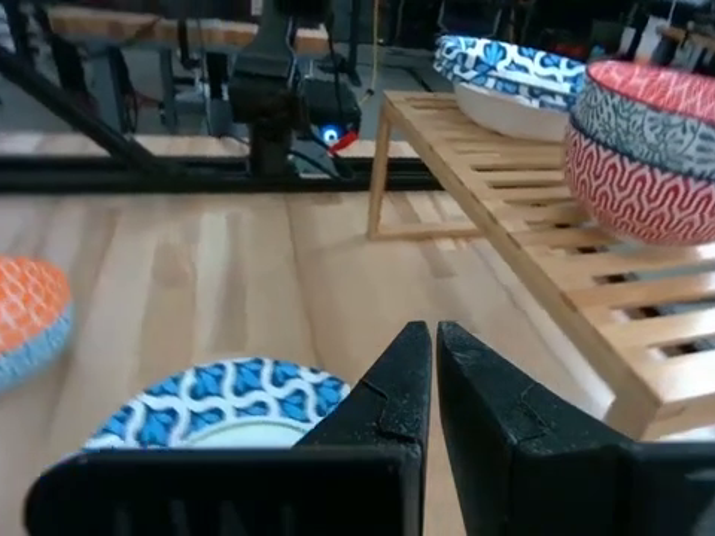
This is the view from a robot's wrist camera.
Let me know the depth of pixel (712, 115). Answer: approximately 27.7 cm
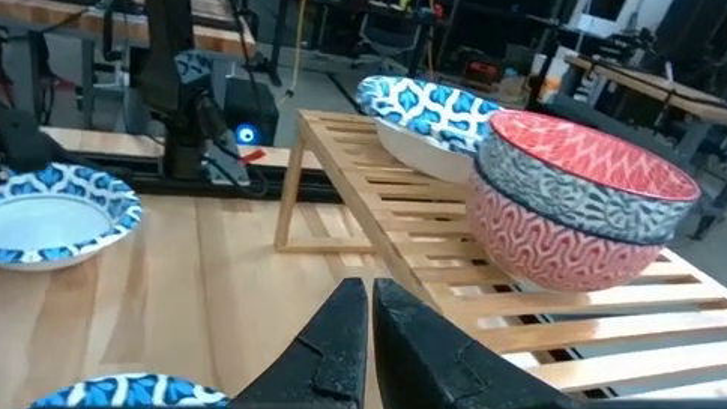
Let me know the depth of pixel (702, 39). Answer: approximately 379.3 cm
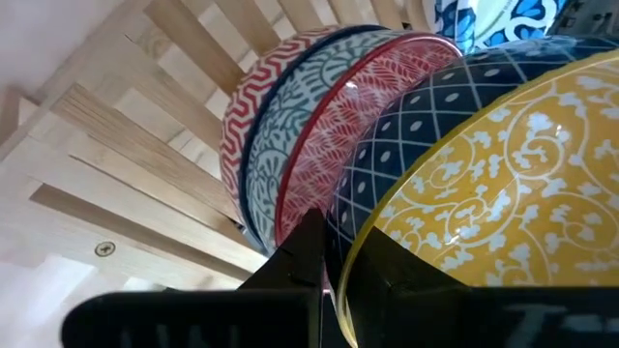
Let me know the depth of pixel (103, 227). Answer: approximately 15.6 cm
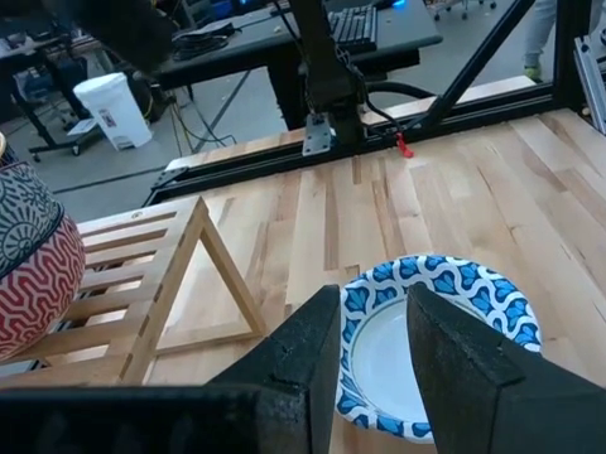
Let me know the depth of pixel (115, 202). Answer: approximately 289.9 cm
